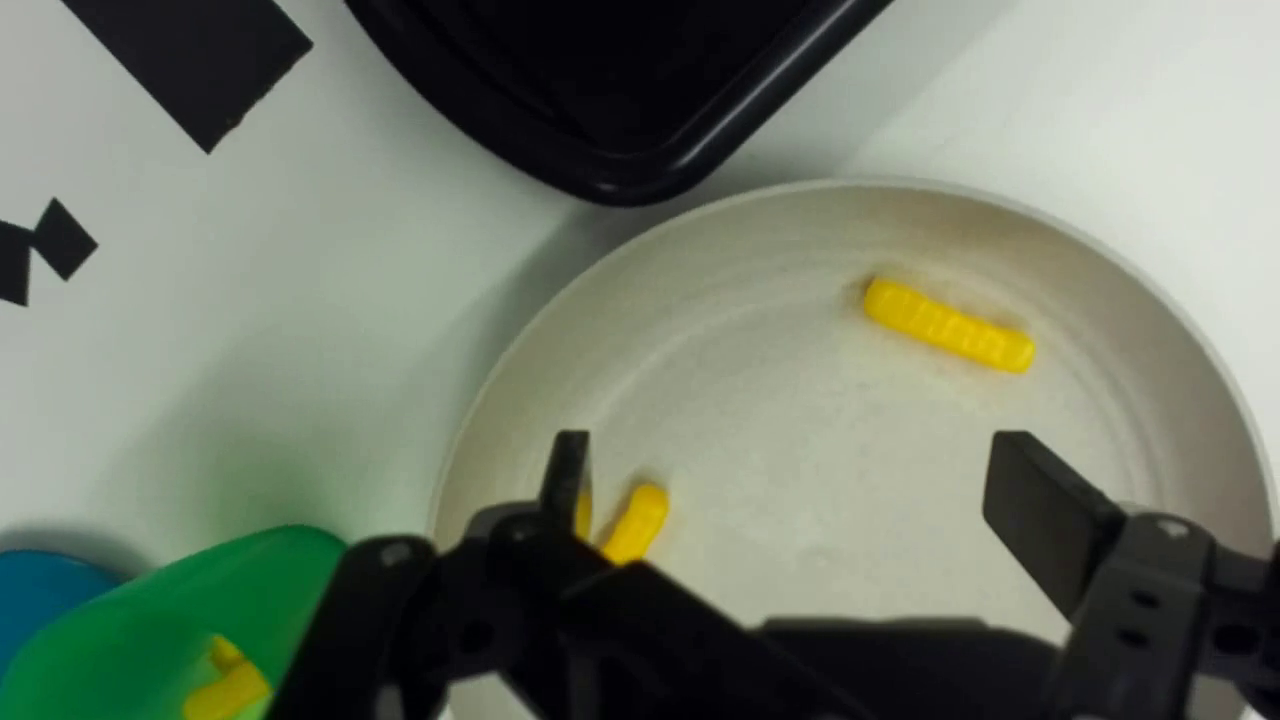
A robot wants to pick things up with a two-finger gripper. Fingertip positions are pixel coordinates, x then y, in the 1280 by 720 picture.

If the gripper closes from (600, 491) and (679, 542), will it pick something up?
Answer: Yes

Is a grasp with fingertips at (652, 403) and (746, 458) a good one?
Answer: No

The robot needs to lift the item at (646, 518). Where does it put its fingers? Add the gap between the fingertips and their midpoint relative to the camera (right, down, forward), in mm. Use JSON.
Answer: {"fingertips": [[595, 491], [689, 536]], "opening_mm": 35, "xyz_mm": [0, 51, 245]}

